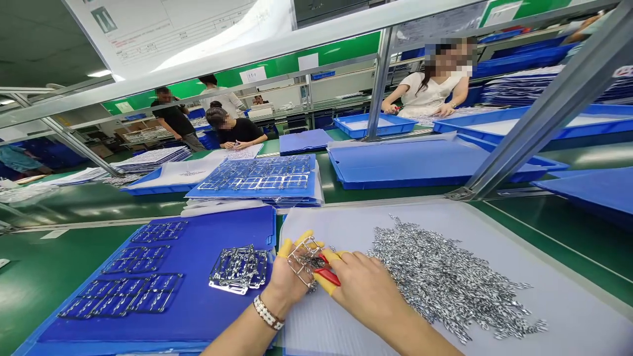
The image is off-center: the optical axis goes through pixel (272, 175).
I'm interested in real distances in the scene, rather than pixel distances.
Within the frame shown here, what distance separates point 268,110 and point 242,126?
202.1cm

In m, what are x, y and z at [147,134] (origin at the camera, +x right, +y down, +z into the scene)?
(-2.655, -1.153, 3.271)

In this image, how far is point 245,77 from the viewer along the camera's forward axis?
7.751 ft

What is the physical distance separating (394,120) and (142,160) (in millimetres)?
2084

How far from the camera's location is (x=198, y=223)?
546 mm

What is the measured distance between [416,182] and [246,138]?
4.035 ft

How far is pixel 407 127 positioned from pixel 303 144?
2.131 feet

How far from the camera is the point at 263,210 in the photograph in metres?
0.543

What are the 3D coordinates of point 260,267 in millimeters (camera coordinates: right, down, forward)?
(-27, 274, 347)

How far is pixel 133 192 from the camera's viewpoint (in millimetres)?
881

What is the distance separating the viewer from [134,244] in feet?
1.698

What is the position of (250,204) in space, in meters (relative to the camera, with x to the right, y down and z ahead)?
(-0.081, 0.140, 0.566)

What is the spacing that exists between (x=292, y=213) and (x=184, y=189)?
2.184ft

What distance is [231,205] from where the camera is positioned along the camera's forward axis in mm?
580

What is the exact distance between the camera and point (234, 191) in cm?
56.7

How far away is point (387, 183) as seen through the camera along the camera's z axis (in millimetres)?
534

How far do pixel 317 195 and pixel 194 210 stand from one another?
0.459 meters

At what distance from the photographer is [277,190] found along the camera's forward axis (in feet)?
1.689
